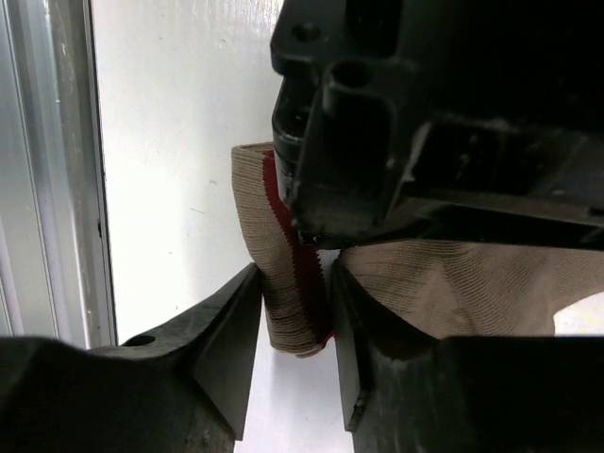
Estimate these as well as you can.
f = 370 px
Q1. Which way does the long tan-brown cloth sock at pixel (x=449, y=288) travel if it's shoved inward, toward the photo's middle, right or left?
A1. Left.

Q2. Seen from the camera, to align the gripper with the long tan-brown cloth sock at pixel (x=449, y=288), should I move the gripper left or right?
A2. Right.

